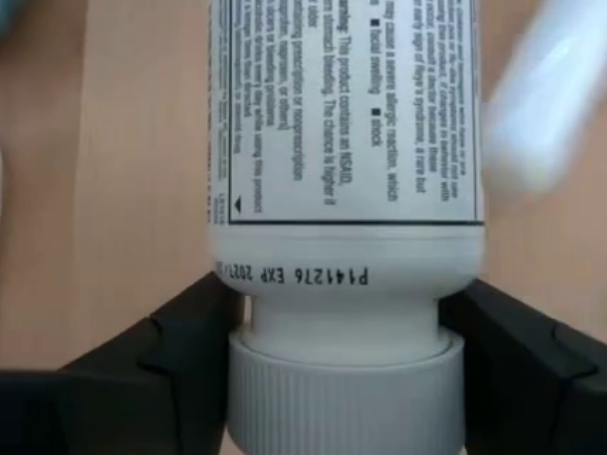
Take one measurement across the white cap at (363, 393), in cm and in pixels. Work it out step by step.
True span ≈ 3.9 cm
Opposite edges: (229, 393), (462, 393)
Apparent span = 462 - 229 = 233 px
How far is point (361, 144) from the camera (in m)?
0.07
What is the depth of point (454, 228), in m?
0.07
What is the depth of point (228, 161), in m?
0.08
